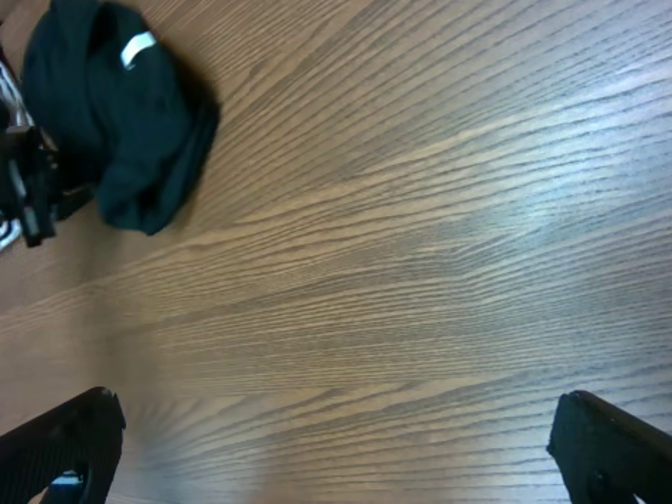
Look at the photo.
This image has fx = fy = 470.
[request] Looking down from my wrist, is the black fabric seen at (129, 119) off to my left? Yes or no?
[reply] Yes
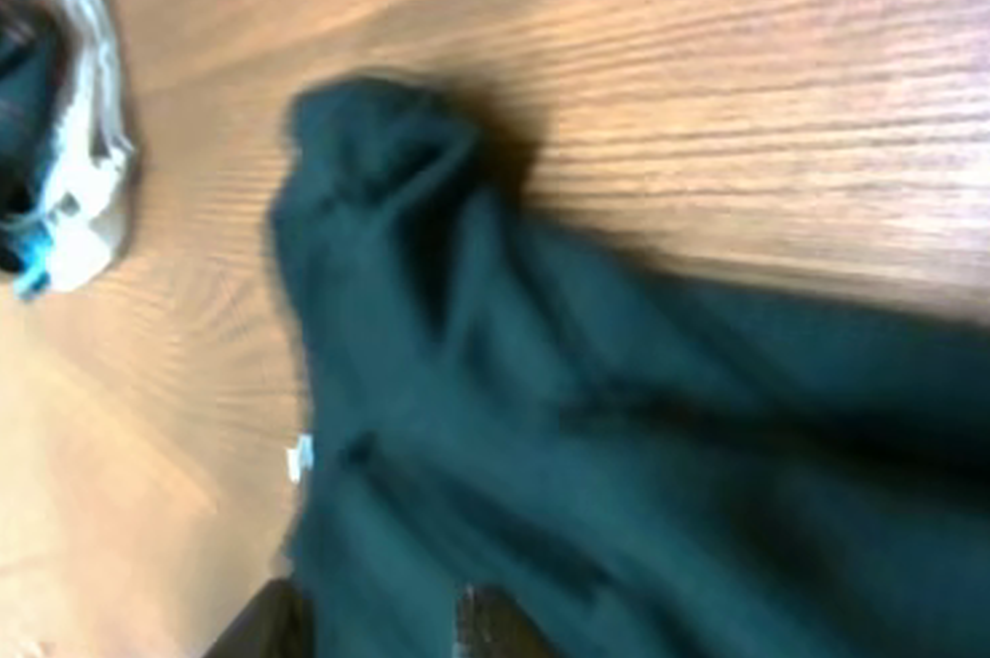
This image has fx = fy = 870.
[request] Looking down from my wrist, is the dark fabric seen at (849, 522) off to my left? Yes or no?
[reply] No
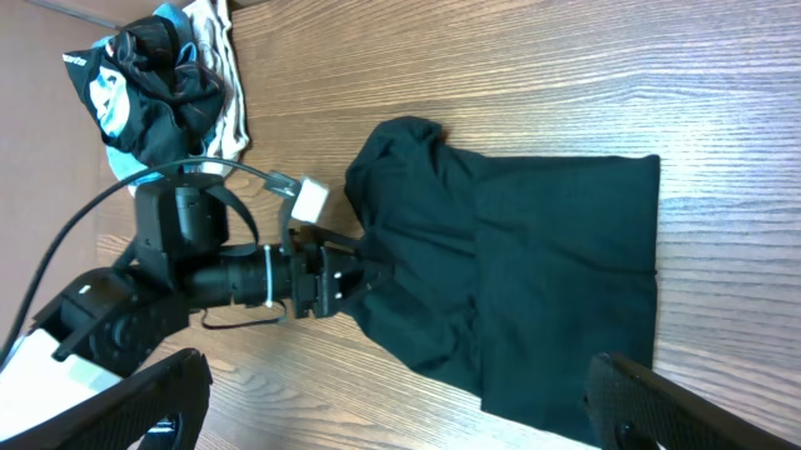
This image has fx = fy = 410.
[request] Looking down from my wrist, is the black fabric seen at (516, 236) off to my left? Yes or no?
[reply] No
